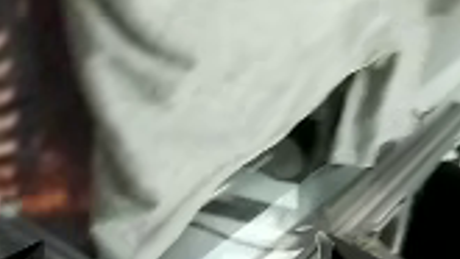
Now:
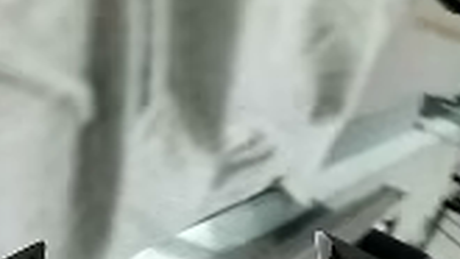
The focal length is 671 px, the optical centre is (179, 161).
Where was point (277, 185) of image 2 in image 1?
[325, 159]
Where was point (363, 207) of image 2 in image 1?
[432, 138]
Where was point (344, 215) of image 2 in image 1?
[408, 152]
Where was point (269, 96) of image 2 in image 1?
[299, 77]
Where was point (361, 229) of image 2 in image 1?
[431, 168]
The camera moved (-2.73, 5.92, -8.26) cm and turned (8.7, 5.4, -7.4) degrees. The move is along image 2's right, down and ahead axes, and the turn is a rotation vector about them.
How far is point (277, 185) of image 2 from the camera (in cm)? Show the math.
In image 1: (325, 159)
Lens distortion: small
Without the rotation = (325, 159) rotated by (-8.7, -5.4, 7.4) degrees = (254, 275)
Shift in y = 275 − 185 = 90 px
Pixels from centre = 275 − 161 = 114 px
Depth = (focal length × move down − pixels from centre × move ahead) / shift = (671 × 5.92 − 114 × (-8.26)) / 90 = (3972.32 − (-941.64)) / 90 = 4913.96 / 90 = 54.6 cm
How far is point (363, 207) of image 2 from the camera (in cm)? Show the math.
In image 1: (432, 138)
Lens distortion: small
Without the rotation = (432, 138) rotated by (-8.7, -5.4, 7.4) degrees = (359, 267)
Shift in y = 267 − 207 = 60 px
Pixels from centre = 267 − 161 = 106 px
Depth = (focal length × move down − pixels from centre × move ahead) / shift = (671 × 5.92 − 106 × (-8.26)) / 60 = (3972.32 − (-875.56)) / 60 = 4847.88 / 60 = 80.8 cm
